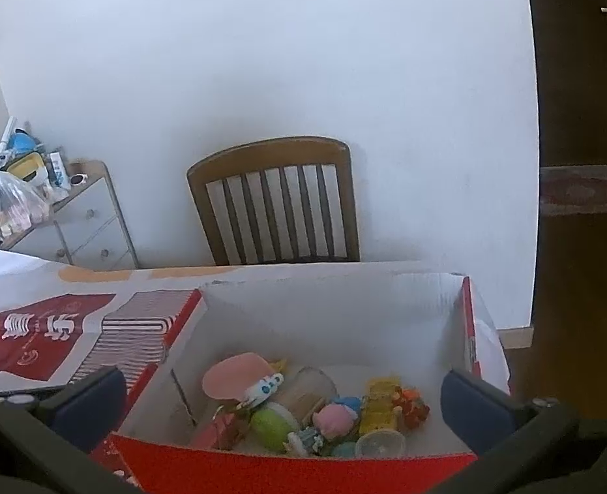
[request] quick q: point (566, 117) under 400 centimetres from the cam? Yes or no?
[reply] Yes
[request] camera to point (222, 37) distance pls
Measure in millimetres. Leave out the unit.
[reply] 1200
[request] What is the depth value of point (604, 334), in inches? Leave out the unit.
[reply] 57.4
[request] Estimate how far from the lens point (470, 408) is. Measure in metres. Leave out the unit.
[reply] 0.108
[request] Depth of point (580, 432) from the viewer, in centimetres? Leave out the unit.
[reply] 7.6
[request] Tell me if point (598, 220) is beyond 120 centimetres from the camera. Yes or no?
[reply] Yes
